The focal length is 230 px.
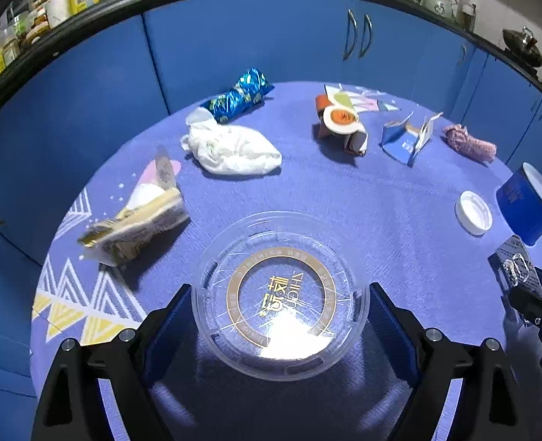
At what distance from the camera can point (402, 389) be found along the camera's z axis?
8.7 centimetres

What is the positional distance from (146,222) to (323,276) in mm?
101

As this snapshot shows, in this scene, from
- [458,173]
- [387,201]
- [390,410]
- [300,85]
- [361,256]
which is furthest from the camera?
[300,85]

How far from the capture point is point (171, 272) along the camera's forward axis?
0.432 feet

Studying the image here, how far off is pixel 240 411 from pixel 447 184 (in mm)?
240

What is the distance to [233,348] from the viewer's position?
0.331 ft

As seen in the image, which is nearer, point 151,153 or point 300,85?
point 151,153

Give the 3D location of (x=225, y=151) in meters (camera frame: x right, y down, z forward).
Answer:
(-0.033, -0.050, 0.164)

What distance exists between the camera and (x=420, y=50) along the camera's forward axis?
1.464 ft

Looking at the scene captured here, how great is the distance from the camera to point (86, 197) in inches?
6.79

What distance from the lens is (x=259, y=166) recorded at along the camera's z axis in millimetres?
167

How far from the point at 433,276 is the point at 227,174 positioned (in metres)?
0.17

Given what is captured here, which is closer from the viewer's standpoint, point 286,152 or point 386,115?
point 286,152

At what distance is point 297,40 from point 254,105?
0.592ft

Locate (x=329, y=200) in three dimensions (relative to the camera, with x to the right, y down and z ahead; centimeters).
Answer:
(4.1, -1.5, 16.1)

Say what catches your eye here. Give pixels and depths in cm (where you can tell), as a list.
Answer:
- clear round plastic lid (281,295)
- blue foil wrapper (239,94): 21.5 cm
- torn orange cup (342,121): 16.3 cm
- crumpled white tissue (232,151): 16.5 cm
- torn blue carton (406,140): 20.3 cm
- blue-clothed table (376,212): 15.4 cm

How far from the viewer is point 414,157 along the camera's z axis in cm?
18.9

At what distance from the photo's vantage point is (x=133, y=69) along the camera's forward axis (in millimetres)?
207
